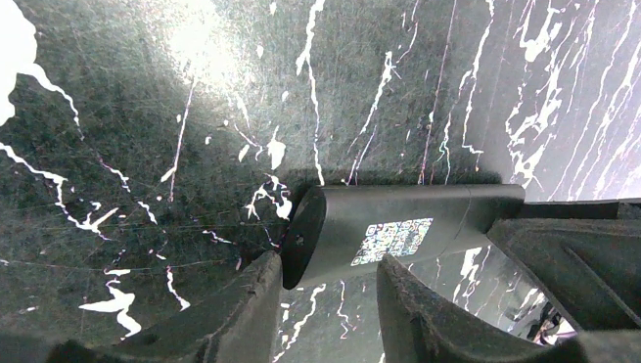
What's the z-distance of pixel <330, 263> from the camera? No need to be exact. 6 inches
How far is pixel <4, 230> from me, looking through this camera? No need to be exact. 4 inches
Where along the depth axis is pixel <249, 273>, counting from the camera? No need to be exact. 5 inches
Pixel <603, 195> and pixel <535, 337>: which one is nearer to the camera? Pixel <603, 195>
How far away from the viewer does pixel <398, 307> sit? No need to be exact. 4 inches
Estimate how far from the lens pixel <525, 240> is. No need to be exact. 8 inches
